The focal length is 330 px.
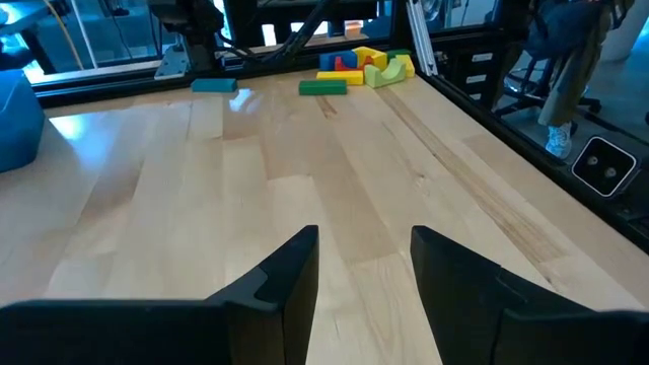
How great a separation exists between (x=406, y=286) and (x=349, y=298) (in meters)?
0.044

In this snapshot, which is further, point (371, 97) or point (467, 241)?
point (371, 97)

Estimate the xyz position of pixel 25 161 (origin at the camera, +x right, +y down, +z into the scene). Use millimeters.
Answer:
(-367, -30, 395)

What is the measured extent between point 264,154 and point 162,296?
19.4 cm

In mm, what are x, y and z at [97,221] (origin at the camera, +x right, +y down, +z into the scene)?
(-224, 35, 317)

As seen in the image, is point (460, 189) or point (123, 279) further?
point (460, 189)

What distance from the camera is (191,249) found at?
28.5 centimetres

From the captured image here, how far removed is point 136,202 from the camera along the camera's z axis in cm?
33.7

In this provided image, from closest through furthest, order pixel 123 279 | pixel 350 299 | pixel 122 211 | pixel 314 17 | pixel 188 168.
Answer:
1. pixel 350 299
2. pixel 123 279
3. pixel 122 211
4. pixel 188 168
5. pixel 314 17

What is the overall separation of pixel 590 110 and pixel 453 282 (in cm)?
249.5

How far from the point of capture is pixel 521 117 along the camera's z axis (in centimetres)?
192.9

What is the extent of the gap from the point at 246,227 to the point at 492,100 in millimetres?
656

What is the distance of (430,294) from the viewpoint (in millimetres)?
89

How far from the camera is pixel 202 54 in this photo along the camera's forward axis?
552 millimetres

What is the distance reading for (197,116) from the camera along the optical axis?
47.7 centimetres

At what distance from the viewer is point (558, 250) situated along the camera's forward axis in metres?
0.266

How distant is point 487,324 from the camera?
0.205ft

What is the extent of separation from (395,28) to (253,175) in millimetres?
424

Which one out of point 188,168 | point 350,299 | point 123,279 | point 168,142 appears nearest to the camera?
point 350,299

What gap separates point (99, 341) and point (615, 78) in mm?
3164

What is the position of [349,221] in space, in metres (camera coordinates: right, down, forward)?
(0.020, 0.033, 0.301)

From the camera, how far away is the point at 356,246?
0.914ft

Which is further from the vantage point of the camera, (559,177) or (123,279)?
(559,177)
